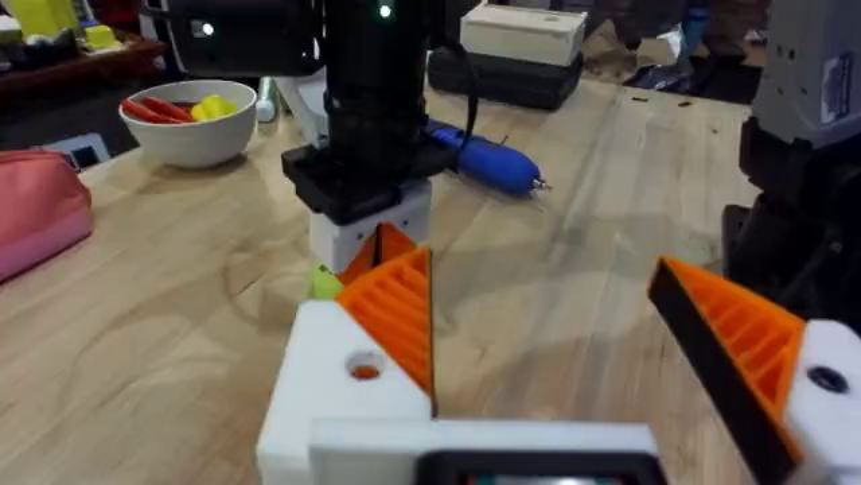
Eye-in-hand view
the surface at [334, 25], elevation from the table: 22.4 centimetres
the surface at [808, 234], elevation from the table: 7.5 centimetres
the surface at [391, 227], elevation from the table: 9.7 centimetres
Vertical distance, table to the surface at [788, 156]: 13.3 centimetres
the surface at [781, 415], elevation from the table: 17.3 centimetres
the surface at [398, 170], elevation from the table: 14.1 centimetres
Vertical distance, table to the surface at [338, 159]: 14.5 centimetres
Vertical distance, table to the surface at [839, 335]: 17.7 centimetres
